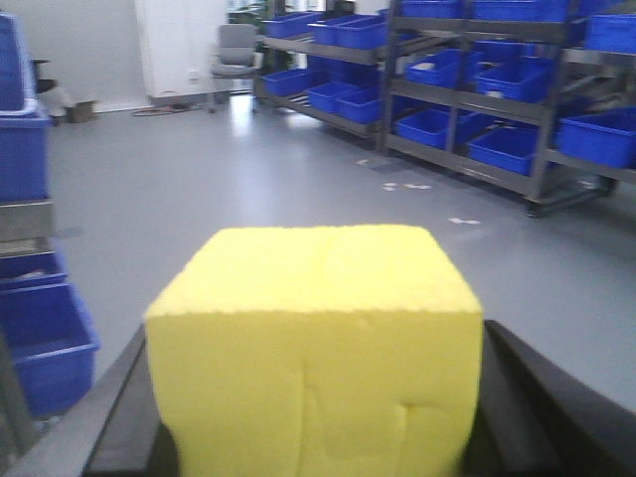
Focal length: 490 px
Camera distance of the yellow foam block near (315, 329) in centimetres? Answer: 7.5 cm or so.
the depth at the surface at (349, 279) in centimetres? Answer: 8.3 cm.
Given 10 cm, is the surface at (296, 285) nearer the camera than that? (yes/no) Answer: Yes.
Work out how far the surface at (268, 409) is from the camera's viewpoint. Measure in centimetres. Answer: The surface at (268, 409) sits about 8.0 cm away.
